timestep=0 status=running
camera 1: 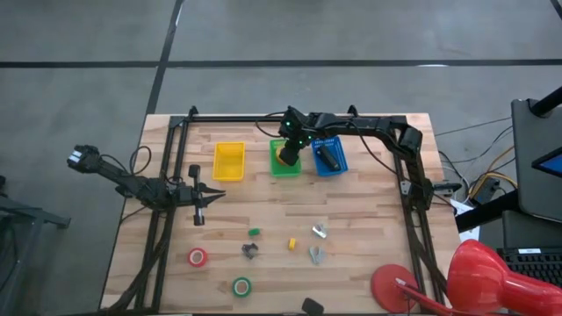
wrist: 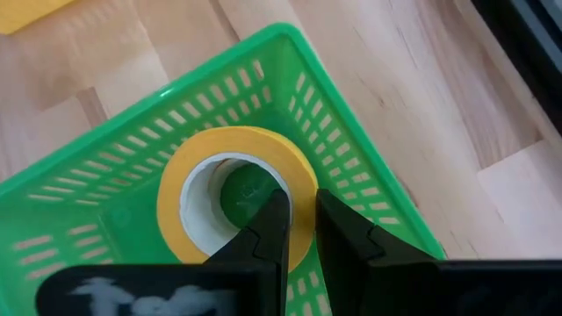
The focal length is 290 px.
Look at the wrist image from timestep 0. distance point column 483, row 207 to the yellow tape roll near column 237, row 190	13.4 centimeters
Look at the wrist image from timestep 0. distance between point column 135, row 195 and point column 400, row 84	16.3 centimeters
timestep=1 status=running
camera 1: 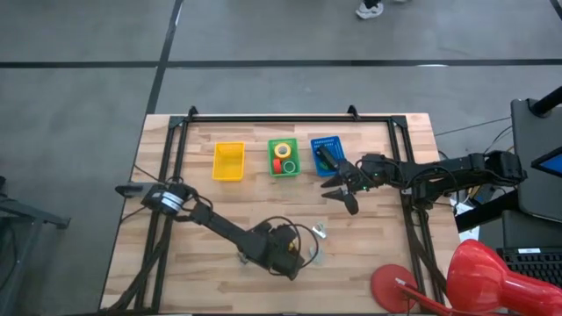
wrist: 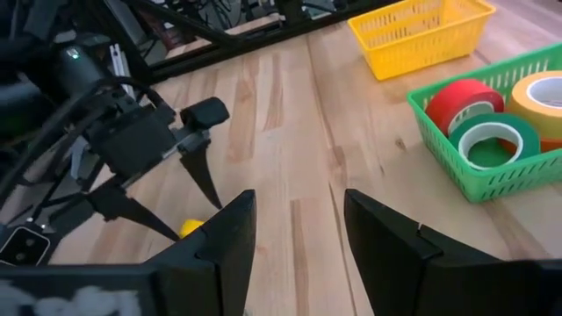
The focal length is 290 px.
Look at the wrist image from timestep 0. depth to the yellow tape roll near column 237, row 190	15.8 centimeters
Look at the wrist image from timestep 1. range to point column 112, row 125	21.7 centimeters
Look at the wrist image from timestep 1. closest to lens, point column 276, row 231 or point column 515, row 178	point column 515, row 178
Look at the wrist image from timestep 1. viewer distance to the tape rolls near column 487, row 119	23.8 centimeters
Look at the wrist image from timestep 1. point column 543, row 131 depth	22.5 centimeters
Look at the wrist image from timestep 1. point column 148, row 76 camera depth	64.3 centimeters
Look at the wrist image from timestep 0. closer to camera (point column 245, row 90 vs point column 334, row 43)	point column 245, row 90
